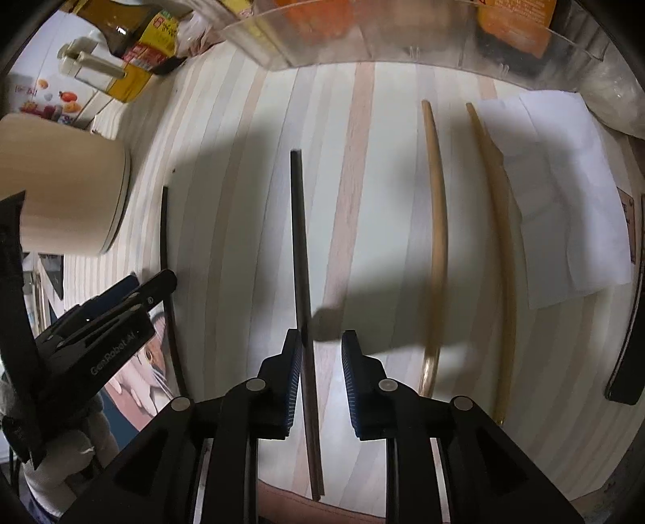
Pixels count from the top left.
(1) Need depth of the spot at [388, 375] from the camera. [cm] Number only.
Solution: 13.2
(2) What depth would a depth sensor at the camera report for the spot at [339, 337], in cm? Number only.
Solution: 14.2
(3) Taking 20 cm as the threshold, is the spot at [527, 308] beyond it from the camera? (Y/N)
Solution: N.
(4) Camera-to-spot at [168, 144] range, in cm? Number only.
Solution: 20.6
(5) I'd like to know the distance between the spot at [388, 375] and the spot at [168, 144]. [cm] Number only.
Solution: 29.8
